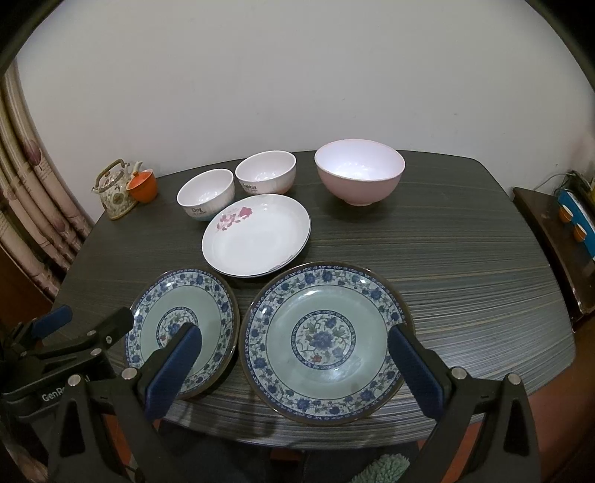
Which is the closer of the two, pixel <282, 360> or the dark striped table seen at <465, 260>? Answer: pixel <282, 360>
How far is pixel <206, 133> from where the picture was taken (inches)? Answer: 19.7 inches
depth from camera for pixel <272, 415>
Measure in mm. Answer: 199 millimetres
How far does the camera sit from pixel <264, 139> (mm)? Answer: 516 millimetres
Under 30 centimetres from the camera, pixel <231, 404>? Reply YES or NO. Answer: YES
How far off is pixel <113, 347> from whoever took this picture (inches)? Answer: 10.1 inches
